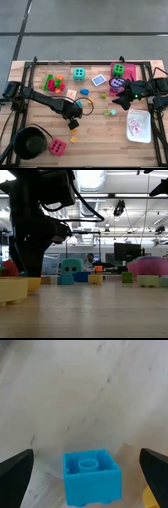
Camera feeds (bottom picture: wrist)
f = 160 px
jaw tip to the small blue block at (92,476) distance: 3 cm
